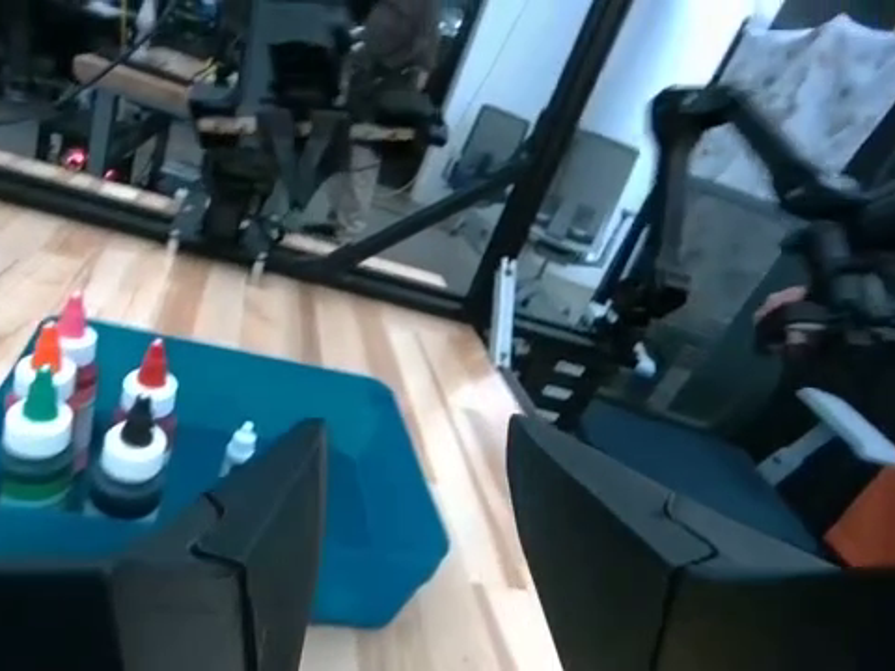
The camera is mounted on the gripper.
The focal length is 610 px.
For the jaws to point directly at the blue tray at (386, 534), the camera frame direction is down.
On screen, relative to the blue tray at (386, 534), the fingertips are higher.
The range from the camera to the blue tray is 40.6 centimeters.
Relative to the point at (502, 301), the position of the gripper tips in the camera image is lower.
